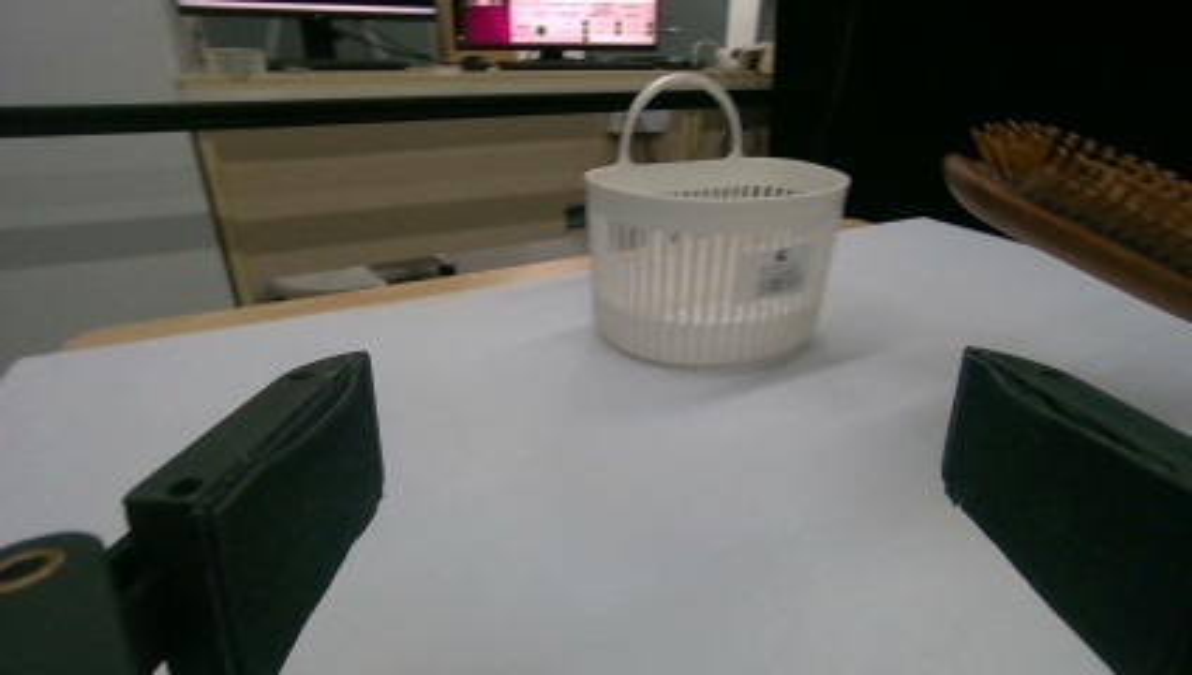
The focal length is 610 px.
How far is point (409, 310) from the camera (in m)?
0.44
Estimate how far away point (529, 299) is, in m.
0.46
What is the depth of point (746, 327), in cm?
34.7
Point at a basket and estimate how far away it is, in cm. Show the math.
Location: (718, 254)
Edge pixels: (587, 196), (830, 253)
Apparent size = √((830 − 587)² + (253 − 196)²) = 250 px
Physical size ≈ 14.4 cm
Distance = focal length × physical size ÷ apparent size = 610 × 14.4 ÷ 250 = 35.1 cm
